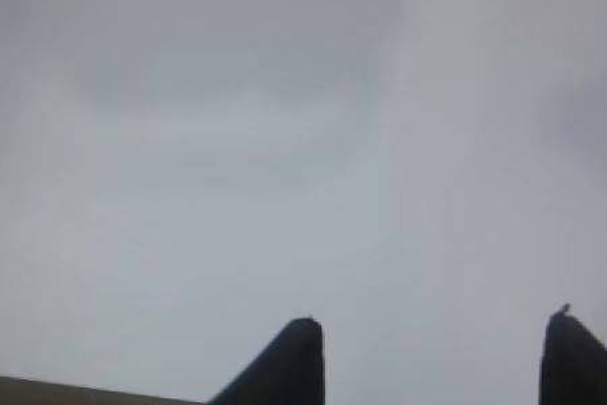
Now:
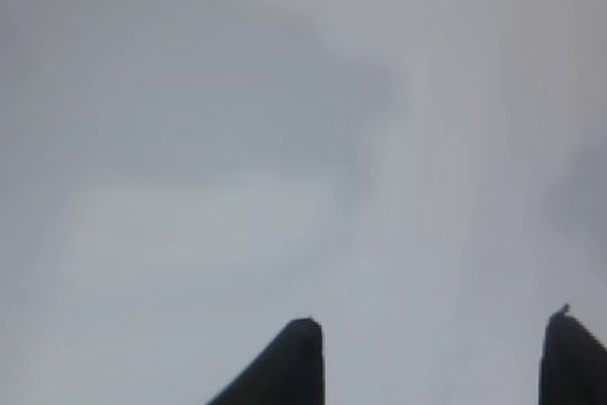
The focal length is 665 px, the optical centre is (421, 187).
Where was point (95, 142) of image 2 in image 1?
out of view
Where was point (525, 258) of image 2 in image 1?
[545, 114]
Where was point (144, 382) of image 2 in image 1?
[150, 234]
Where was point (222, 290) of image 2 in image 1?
[226, 142]
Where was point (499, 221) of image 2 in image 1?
[519, 74]
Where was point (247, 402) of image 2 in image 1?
on the gripper
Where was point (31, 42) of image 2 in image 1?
out of view
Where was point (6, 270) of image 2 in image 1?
out of view
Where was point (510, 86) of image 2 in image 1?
out of view
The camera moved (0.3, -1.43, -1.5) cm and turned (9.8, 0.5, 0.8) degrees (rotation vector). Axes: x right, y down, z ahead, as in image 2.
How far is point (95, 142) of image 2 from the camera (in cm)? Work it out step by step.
In image 1: out of view, so can't triangulate
Estimated depth ≈ 26.5 cm
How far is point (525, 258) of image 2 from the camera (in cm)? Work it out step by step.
In image 1: (545, 114)
Lens distortion: small
Without the rotation = (545, 114) rotated by (-9.8, -0.5, -0.8) degrees = (538, 226)
Disparity in y = 226 − 258 = -32 px
Pixels from centre = 226 − 187 = 39 px
Depth = (focal length × move down − pixels from centre × move ahead) ÷ disparity = (665 × (-1.43) − 39 × (-1.5)) ÷ (-32) = (-950.95 − (-58.5)) ÷ (-32) = -892.45 ÷ (-32) = 27.9 cm
